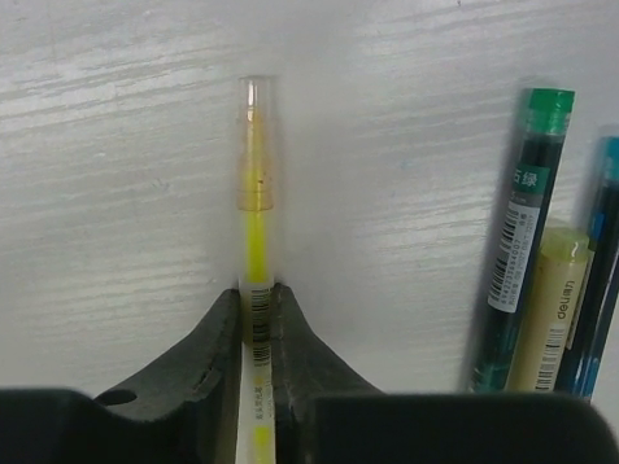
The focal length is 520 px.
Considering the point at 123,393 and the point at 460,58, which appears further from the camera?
the point at 460,58

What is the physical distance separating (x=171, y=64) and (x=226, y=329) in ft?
0.221

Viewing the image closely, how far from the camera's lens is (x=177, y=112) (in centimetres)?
13.0

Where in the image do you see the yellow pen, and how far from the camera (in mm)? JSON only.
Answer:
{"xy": [257, 250], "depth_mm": 141}

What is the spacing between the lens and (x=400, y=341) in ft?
0.505

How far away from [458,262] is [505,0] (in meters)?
0.067

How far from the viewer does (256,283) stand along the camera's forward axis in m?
0.143

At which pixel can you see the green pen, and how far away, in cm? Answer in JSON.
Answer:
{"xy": [522, 231], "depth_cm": 13.7}

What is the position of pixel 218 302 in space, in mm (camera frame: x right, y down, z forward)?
(-23, 18, 127)

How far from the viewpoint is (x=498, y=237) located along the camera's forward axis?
144 mm

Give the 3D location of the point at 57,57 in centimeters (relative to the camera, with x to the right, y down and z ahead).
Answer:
(-6.3, -4.4, 12.4)

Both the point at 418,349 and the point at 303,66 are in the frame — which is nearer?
the point at 303,66

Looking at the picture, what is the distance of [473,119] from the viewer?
0.133 m

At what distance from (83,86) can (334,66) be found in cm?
6.3

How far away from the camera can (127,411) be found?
0.064 metres

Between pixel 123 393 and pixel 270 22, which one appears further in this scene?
pixel 270 22

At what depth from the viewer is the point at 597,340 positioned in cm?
14.8

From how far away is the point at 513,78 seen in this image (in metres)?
0.130
